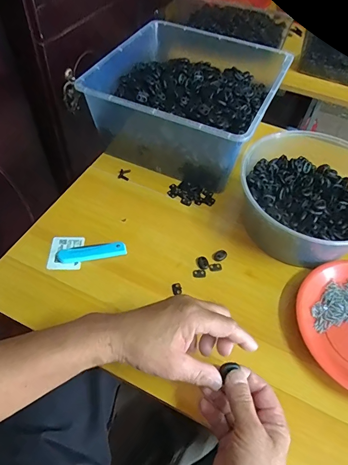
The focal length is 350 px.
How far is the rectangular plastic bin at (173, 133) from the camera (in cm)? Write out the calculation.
Endpoints: (83, 73), (254, 134)
Physical size ≈ 34.7 cm
Apparent size = √((254 − 83)² + (134 − 73)²) = 182 px
Depth = focal length × physical size ÷ apparent size = 350 × 34.7 ÷ 182 = 66.7 cm
